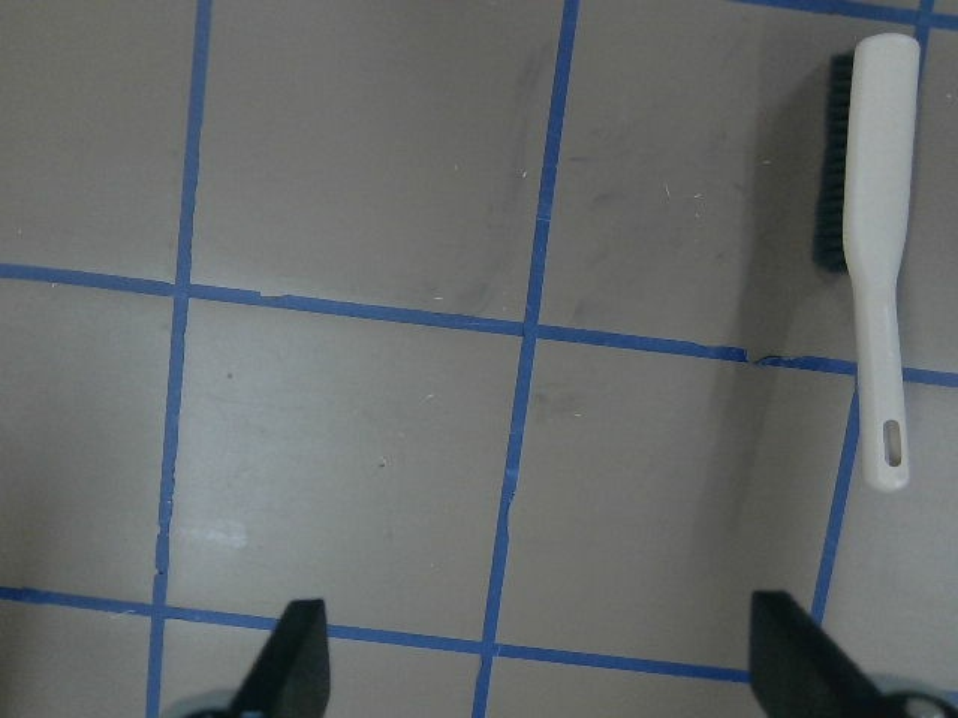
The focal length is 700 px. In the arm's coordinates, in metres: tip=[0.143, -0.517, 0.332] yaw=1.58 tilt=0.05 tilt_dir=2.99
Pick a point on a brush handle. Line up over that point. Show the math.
Brush handle: pixel (886, 59)
Going straight down, the gripper lands at: (499, 418)
Offset right in the image ≈ 0.234 m
Offset up in the image ≈ 0.221 m
Image right, in the arm's axes = (cos(yaw), sin(yaw)) = (cos(1.58), sin(1.58)) = (-0.009, 1.000)
Image up, in the arm's axes = (-sin(yaw), cos(yaw)) = (-1.000, -0.009)
Move = offset right * image right + offset up * image up = 0.234 * (-0.009, 1.000) + 0.221 * (-1.000, -0.009) = (-0.223, 0.232) m
New position = tip + move = (0.143, -0.517) + (-0.223, 0.232) = (-0.080, -0.285) m
Distance to move = sqrt((-0.223)^2 + 0.232^2) = 0.322 m
Lined up before the move (within 0.02 m)? 0.322 >= 0.02, so no
